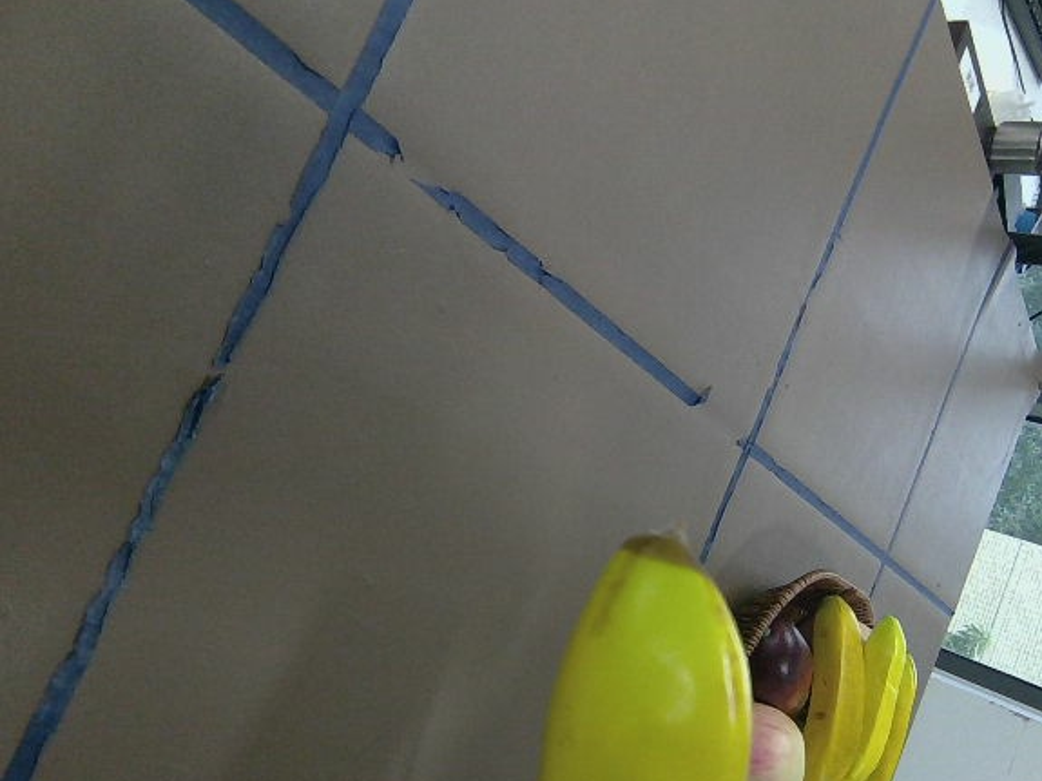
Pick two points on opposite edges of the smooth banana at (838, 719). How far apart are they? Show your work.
Physical span ≈ 4.3 cm
Edge pixels: (806, 712), (861, 724)
Span in the image = √((861 − 806)² + (724 − 712)²) = 56 px
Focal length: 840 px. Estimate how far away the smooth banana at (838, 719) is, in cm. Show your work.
Distance = focal length × physical span / span in the image = 840 × 4.3 / 56 = 64.5 cm
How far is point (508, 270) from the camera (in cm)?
39.2
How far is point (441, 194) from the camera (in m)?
0.35
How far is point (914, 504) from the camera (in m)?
0.96
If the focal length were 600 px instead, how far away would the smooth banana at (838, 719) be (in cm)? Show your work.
Distance = focal length × physical span / span in the image = 600 × 4.3 / 56 = 46.1 cm
